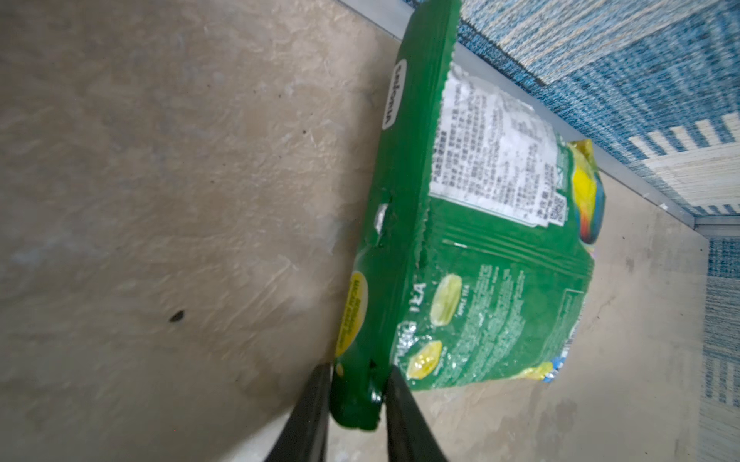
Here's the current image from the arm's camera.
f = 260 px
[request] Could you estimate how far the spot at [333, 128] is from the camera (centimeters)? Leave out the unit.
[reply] 10.1
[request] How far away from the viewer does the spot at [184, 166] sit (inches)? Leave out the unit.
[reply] 3.1
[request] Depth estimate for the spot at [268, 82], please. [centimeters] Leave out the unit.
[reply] 9.0
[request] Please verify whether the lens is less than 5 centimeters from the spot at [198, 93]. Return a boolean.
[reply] false
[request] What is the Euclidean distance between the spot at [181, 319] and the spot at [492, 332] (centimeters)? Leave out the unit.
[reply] 11.0
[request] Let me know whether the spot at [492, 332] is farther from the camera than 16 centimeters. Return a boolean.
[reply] false
